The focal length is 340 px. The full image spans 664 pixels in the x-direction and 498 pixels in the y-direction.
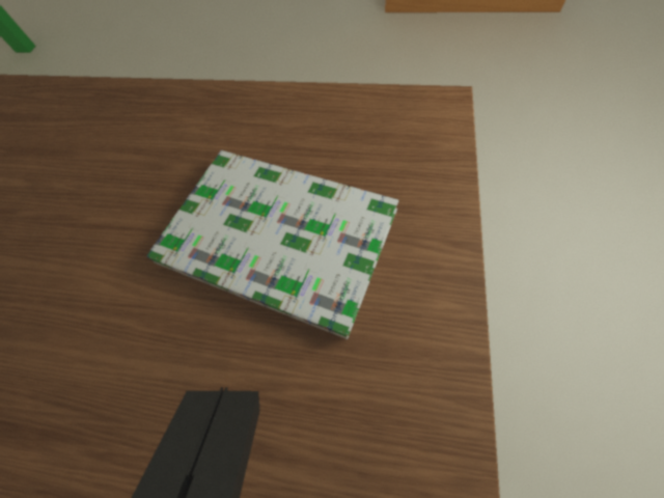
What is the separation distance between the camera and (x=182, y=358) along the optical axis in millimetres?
345

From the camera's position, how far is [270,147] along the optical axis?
0.47m

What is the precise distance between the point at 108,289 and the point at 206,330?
13.5 cm

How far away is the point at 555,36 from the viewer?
1.57m

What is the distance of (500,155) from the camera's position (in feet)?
4.19

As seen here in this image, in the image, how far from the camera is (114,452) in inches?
12.21

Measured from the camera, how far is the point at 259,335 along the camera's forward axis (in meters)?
0.35

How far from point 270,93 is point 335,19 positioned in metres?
1.58

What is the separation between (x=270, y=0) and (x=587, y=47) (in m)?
1.63

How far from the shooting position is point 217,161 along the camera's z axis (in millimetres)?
440

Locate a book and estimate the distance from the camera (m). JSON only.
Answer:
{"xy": [279, 240], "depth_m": 0.378}

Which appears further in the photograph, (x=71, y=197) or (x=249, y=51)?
(x=249, y=51)

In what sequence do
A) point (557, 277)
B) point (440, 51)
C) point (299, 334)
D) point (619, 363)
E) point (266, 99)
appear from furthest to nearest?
point (440, 51) > point (557, 277) > point (619, 363) > point (266, 99) > point (299, 334)

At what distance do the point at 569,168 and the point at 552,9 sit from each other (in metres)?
0.99

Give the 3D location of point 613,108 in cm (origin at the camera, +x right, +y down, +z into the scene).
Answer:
(112.4, -56.1, 134.0)

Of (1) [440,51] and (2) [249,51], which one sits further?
(2) [249,51]

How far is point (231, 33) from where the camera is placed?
1779 millimetres

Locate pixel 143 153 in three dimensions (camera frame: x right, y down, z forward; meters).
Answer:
(-0.271, -0.138, 0.483)
